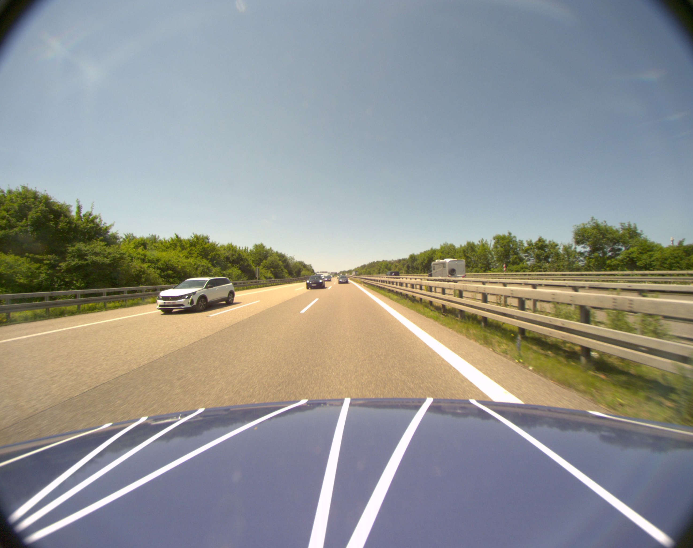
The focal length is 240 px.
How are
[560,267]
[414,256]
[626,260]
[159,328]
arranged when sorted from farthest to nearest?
[414,256]
[560,267]
[626,260]
[159,328]

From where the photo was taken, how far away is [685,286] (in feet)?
52.3

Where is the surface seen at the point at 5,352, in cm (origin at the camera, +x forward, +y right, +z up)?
(609, -857, -190)

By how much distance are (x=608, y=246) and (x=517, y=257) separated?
13.2 metres

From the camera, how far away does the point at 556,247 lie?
31776 millimetres

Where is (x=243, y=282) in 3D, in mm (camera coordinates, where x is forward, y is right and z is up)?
(32319, -13885, -781)

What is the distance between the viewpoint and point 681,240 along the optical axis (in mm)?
18694

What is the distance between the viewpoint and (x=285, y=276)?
6093 centimetres

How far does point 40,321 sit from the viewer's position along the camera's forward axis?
10530mm

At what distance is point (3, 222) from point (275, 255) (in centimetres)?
4191

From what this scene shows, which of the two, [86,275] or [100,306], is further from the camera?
[86,275]

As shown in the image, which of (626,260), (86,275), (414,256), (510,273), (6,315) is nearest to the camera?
(6,315)

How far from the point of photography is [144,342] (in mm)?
6592

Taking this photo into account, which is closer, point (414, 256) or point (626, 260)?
point (626, 260)

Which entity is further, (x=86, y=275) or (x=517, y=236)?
(x=517, y=236)

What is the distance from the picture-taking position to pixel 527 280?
29.3 m

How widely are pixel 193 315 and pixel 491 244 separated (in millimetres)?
47951

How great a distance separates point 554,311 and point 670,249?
2753 centimetres

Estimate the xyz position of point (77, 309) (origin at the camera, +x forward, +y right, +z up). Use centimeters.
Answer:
(1283, -1425, -173)

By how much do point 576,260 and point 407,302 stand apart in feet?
85.5

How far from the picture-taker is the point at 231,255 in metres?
40.6

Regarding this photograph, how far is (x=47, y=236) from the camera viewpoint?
599 inches

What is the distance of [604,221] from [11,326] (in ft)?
135
